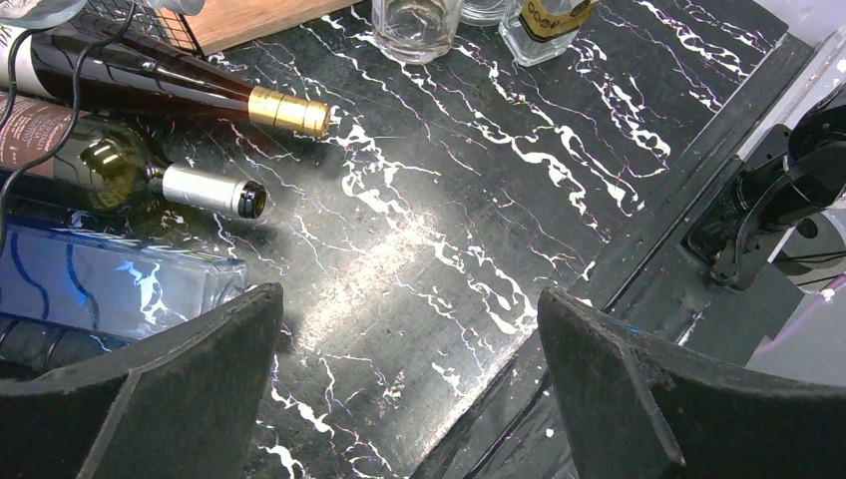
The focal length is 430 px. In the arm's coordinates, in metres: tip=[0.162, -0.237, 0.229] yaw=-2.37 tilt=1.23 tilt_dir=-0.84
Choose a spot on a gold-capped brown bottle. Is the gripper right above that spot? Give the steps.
Gold-capped brown bottle: pixel (145, 77)
Where the gripper would land: (381, 355)
Gap right in the picture ≈ -0.198 m
Gap up in the picture ≈ 0.207 m
Picture right, in the arm's axes = (cos(yaw), sin(yaw)) = (cos(-2.37), sin(-2.37)) = (-0.717, -0.697)
Picture up, in the arm's axes = (-sin(yaw), cos(yaw)) = (0.697, -0.717)
Move = gap right × picture right + gap up × picture up = -0.198 × (-0.717, -0.697) + 0.207 × (0.697, -0.717) = (0.286, -0.010) m
New position = tip + move = (0.162, -0.237) + (0.286, -0.010) = (0.448, -0.247) m
Length of the move = √(0.286² + (-0.010)²) = 0.286 m
Lined up (within 0.02 m)? 0.286 ≥ 0.02, so no
